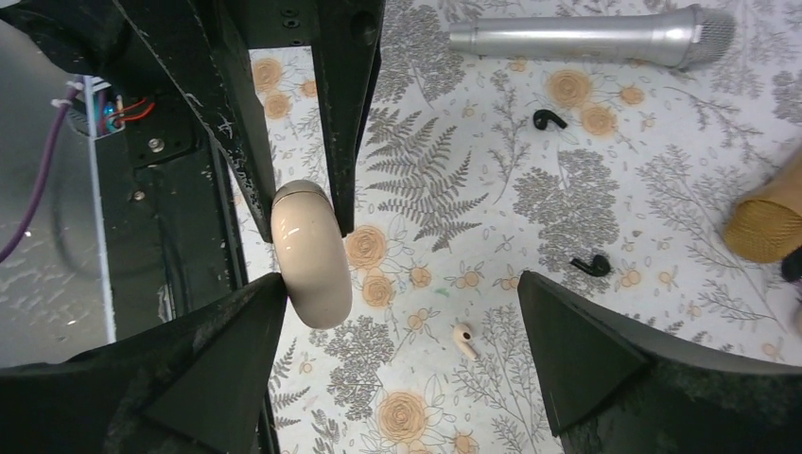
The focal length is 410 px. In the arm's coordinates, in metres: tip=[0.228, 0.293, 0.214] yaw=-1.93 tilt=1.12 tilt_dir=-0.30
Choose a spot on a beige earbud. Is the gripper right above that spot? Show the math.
Beige earbud: pixel (463, 341)
Where the gripper would land: (434, 309)
Error right in the image ≈ 0.024 m
Error up in the image ≈ -0.026 m
Image right, in the arm's axes = (cos(yaw), sin(yaw)) = (cos(-1.93), sin(-1.93)) = (-0.352, -0.936)
Image up, in the arm's axes = (-sin(yaw), cos(yaw)) = (0.936, -0.352)
Move = error right · image right + error up · image up = 0.024 · (-0.352, -0.936) + (-0.026) · (0.936, -0.352) = (-0.033, -0.013) m
Target = tip + move = (0.228, 0.293) + (-0.033, -0.013) = (0.195, 0.280) m
Distance to move = √((-0.033)² + (-0.013)²) = 0.035 m
Lined up (within 0.02 m)? 0.035 ≥ 0.02, so no
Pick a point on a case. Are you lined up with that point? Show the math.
Case: pixel (311, 260)
Where the gripper would land: (434, 309)
Error right in the image ≈ -0.027 m
Error up in the image ≈ 0.005 m
Image right, in the arm's axes = (cos(yaw), sin(yaw)) = (cos(-1.93), sin(-1.93)) = (-0.352, -0.936)
Image up, in the arm's axes = (-sin(yaw), cos(yaw)) = (0.936, -0.352)
Move = error right · image right + error up · image up = -0.027 · (-0.352, -0.936) + 0.005 · (0.936, -0.352) = (0.014, 0.024) m
Target = tip + move = (0.228, 0.293) + (0.014, 0.024) = (0.242, 0.317) m
Distance to move = √(0.014² + 0.024²) = 0.028 m
Lined up (within 0.02 m)? 0.028 ≥ 0.02, so no
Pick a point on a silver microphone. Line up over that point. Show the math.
Silver microphone: pixel (586, 32)
Where the gripper would land: (434, 309)
Error right in the image ≈ 0.139 m
Error up in the image ≈ 0.234 m
Image right, in the arm's axes = (cos(yaw), sin(yaw)) = (cos(-1.93), sin(-1.93)) = (-0.352, -0.936)
Image up, in the arm's axes = (-sin(yaw), cos(yaw)) = (0.936, -0.352)
Move = error right · image right + error up · image up = 0.139 · (-0.352, -0.936) + 0.234 · (0.936, -0.352) = (0.170, -0.212) m
Target = tip + move = (0.228, 0.293) + (0.170, -0.212) = (0.398, 0.081) m
Distance to move = √(0.170² + (-0.212)²) = 0.272 m
Lined up to begin with (within 0.02 m)? 0.272 ≥ 0.02, so no
